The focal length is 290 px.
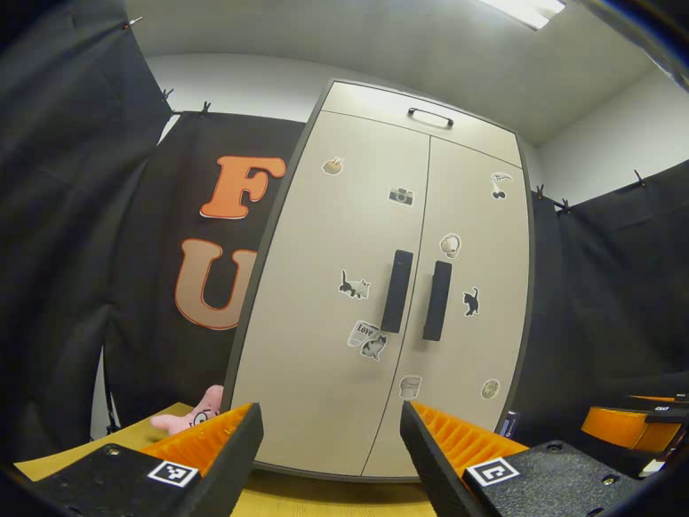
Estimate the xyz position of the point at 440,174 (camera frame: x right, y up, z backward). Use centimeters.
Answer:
(19.1, 18.8, -51.9)

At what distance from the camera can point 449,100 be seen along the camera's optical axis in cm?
178.2

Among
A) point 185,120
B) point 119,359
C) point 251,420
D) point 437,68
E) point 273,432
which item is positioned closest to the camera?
point 251,420

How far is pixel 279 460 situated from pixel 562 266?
1366 mm

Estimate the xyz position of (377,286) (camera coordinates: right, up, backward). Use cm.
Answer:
(5.2, -5.1, -44.6)

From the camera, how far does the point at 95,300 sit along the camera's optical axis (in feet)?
2.067

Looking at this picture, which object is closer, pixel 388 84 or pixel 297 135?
pixel 297 135

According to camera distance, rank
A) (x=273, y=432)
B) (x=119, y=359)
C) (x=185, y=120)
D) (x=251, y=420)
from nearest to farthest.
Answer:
1. (x=251, y=420)
2. (x=273, y=432)
3. (x=119, y=359)
4. (x=185, y=120)

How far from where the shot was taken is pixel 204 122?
1022 mm

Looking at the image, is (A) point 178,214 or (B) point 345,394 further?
(A) point 178,214

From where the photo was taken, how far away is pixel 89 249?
23.49 inches

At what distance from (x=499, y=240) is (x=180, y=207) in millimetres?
995

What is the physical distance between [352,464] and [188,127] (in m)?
1.422

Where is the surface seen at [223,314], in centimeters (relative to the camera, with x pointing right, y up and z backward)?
(-39.8, -20.9, -86.2)

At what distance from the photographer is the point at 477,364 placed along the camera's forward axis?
0.424 metres

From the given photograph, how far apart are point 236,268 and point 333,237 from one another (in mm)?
552

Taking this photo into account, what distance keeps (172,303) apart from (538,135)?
265.4cm

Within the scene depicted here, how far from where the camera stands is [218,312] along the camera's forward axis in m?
0.860

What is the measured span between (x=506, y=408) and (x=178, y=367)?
997mm

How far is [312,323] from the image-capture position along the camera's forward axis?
0.421 m

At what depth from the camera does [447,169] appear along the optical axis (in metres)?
0.526

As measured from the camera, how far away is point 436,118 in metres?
0.573
